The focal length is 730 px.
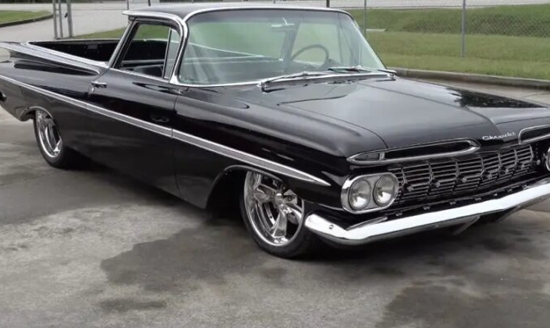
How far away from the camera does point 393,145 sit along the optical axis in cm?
367

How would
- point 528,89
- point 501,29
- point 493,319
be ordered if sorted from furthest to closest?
point 501,29
point 528,89
point 493,319

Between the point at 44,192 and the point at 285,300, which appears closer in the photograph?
the point at 285,300

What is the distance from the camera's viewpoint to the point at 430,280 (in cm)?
394

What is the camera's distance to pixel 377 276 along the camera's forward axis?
4002 mm

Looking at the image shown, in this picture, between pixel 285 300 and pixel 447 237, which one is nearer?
pixel 285 300

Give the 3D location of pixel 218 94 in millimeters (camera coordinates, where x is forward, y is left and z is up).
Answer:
(4545, 355, 435)

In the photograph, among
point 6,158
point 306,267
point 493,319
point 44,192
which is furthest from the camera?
point 6,158

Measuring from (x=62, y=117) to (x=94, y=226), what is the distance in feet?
4.71

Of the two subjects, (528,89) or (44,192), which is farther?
(528,89)

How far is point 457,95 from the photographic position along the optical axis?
4.72 m

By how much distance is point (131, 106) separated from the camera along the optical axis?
5049 millimetres

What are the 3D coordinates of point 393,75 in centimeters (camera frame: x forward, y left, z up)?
(522, -85, 63)

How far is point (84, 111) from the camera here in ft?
18.5

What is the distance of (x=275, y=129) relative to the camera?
3.98 m

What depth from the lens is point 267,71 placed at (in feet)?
15.9

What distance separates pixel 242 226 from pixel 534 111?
6.60 feet

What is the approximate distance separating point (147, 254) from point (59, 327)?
1.03 meters

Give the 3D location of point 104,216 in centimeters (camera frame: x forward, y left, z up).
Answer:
(517, 121, -37)

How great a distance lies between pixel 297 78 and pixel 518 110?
1.39m

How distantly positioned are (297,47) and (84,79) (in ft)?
5.83

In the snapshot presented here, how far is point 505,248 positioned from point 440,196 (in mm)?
785

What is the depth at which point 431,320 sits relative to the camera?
347 cm
